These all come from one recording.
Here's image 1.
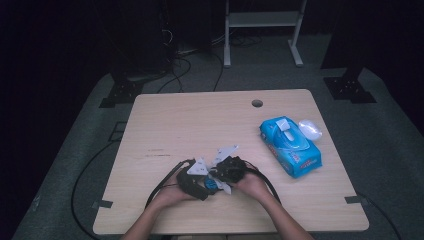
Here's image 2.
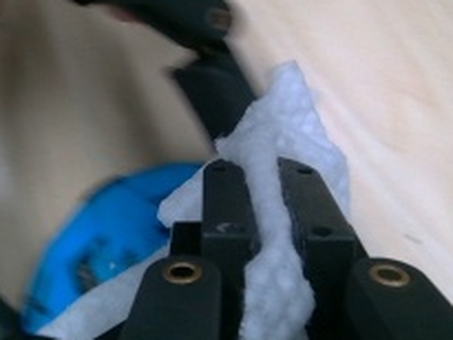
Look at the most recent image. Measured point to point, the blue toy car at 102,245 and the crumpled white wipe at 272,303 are 0.058 m apart.
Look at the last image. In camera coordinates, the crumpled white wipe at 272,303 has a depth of 0.070 m.
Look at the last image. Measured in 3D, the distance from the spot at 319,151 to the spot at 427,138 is 0.073 m.
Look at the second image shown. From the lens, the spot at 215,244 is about 0.071 m away.
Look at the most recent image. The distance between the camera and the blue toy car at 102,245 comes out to 0.115 m.
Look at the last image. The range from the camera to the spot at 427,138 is 0.158 m.
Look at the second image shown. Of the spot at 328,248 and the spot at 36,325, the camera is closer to the spot at 328,248.
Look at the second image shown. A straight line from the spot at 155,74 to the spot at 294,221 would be 0.098 m long.
